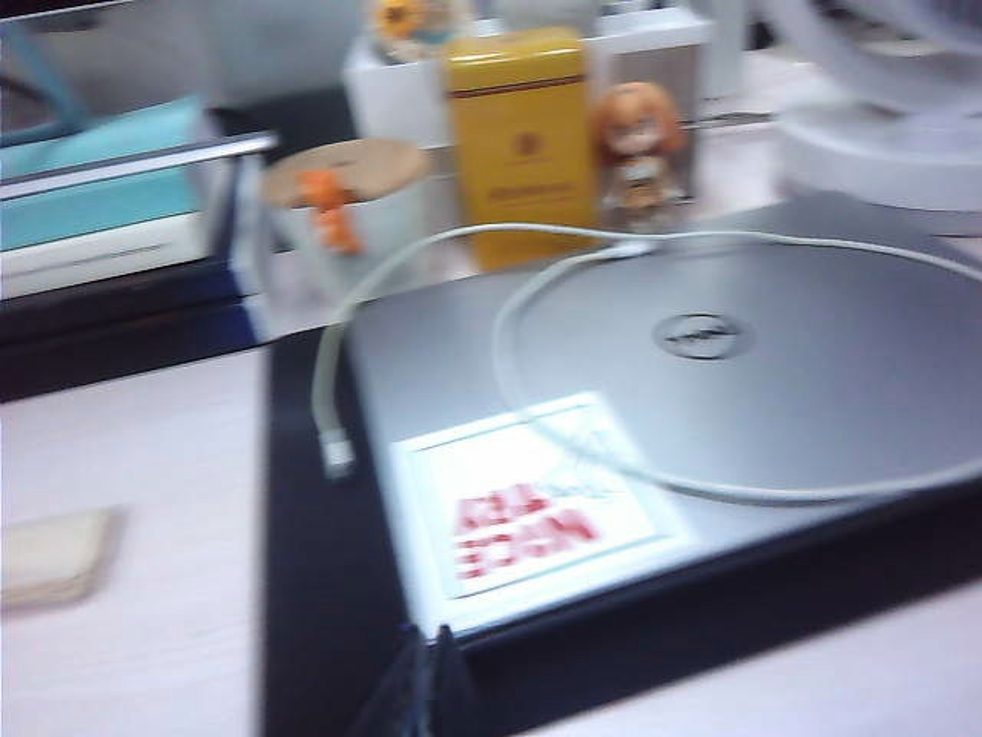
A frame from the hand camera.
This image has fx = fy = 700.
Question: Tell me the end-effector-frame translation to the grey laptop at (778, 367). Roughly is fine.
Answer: right: 0.13 m; down: 0.08 m; forward: 0.21 m

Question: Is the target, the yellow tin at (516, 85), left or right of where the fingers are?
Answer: right

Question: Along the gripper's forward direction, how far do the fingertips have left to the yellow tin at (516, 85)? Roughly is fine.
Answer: 0.37 m

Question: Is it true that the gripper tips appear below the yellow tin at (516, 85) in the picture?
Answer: yes

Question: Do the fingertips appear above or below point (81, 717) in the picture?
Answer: above

